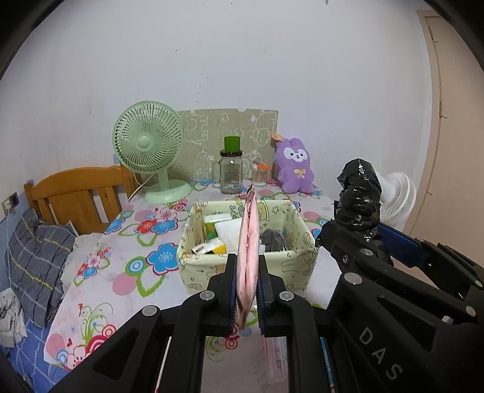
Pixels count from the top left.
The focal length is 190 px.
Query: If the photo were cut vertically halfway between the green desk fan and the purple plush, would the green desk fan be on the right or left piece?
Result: left
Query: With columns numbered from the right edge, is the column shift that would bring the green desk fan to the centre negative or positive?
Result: negative
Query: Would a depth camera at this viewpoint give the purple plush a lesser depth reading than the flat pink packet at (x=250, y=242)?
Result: no
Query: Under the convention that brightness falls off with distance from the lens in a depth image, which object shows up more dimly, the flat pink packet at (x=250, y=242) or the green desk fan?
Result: the green desk fan
